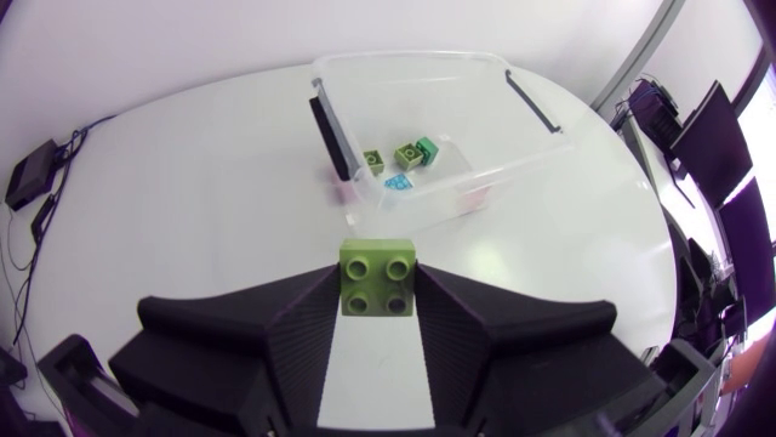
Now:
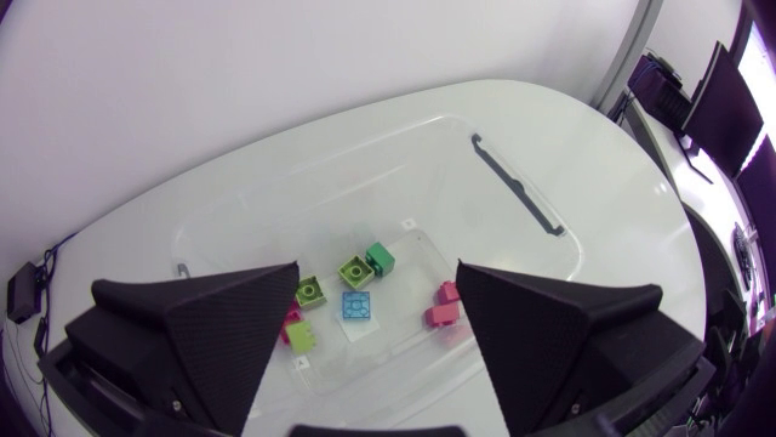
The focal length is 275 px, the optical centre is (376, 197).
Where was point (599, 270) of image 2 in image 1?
[584, 213]
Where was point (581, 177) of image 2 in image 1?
[574, 148]
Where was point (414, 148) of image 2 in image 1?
[469, 68]
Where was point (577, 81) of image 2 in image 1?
[584, 87]
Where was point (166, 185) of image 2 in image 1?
[234, 79]
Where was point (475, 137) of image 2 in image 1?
[508, 72]
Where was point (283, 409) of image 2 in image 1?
[331, 258]
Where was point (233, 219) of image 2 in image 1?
[358, 69]
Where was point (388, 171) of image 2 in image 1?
[452, 78]
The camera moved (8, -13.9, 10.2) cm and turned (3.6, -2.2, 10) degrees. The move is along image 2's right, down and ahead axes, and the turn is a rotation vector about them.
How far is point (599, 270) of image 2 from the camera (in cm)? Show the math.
Match in image 1: (584, 213)
Lens distortion: too large to triangulate
Depth by eye ≈ 34.0 cm
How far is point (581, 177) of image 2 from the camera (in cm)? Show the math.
Match in image 1: (574, 148)
Lens distortion: too large to triangulate
Depth by eye ≈ 45.4 cm
